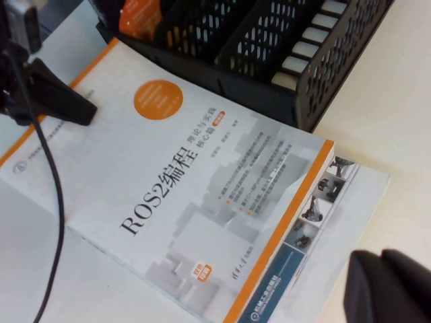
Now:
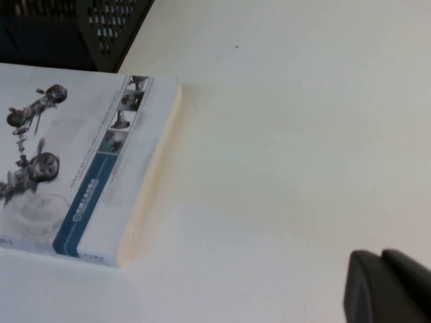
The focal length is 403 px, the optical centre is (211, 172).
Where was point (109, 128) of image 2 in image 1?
[299, 216]
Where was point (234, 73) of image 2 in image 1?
out of view
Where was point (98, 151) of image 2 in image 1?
[284, 242]
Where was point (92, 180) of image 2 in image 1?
[274, 277]
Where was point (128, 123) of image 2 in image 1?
[321, 216]
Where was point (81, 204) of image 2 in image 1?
[260, 302]
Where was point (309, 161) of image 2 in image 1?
out of view
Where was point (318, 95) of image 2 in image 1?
out of view
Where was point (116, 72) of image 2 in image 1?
[314, 130]
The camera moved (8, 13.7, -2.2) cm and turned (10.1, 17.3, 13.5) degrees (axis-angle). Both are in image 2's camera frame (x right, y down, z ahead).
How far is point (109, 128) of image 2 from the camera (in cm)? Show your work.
In image 1: (299, 216)
Lens distortion: small
With the camera's turn undone = (299, 216) rotated by (-10.1, -17.3, -13.5) degrees = (194, 280)
Shift in y = 280 - 128 = 152 px
Pixels from centre = 280 - 172 = 108 px
Depth = (focal length × move down - pixels from centre × move ahead) / shift = (403 × 13.7 - 108 × (-2.2)) / 152 = (5521.1 - (-237.6)) / 152 = 5758.7 / 152 = 37.9 cm
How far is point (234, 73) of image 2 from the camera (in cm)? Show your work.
In image 1: out of view, so can't triangulate
Depth by eye ≈ 44.8 cm
